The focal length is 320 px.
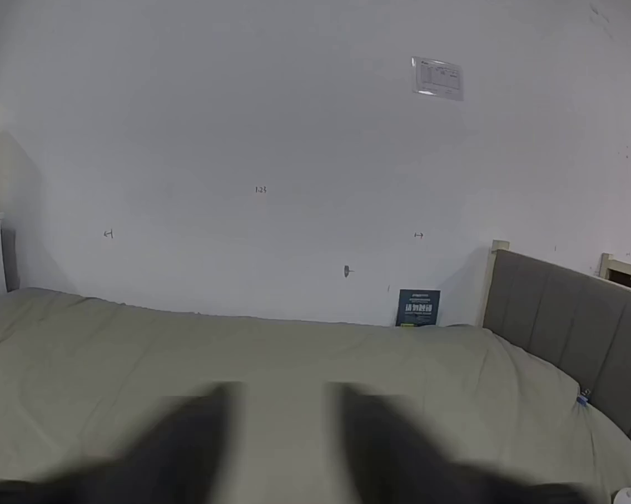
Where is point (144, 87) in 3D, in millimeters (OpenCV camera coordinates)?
(-677, -672, 1037)

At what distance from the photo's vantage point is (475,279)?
121.8cm

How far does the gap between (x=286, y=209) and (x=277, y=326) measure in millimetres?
419

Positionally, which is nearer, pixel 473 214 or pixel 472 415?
pixel 472 415

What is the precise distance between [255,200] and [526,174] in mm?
1152

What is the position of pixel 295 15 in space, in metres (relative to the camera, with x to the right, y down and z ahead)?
(-0.057, -0.942, 1.027)

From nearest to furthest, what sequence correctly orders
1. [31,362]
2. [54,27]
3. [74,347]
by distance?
[31,362] → [74,347] → [54,27]

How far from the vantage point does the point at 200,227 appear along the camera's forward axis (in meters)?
1.133

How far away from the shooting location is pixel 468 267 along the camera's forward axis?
1210 millimetres

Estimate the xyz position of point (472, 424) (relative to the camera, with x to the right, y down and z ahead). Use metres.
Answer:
(0.336, 0.354, 0.547)

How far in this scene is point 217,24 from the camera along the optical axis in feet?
3.327

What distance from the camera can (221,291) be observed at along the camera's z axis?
3.832 ft

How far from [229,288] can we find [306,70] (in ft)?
2.903

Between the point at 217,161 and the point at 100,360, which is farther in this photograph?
the point at 217,161

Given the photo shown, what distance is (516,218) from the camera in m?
1.187

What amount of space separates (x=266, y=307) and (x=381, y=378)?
1.892ft

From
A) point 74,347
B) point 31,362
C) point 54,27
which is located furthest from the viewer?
point 54,27

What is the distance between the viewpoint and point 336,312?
120.6 cm

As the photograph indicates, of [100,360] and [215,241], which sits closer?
[100,360]

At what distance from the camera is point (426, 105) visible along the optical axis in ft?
3.647

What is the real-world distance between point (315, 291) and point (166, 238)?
2.014 feet

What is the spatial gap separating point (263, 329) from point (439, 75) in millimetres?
1179

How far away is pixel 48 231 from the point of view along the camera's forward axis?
1093 mm
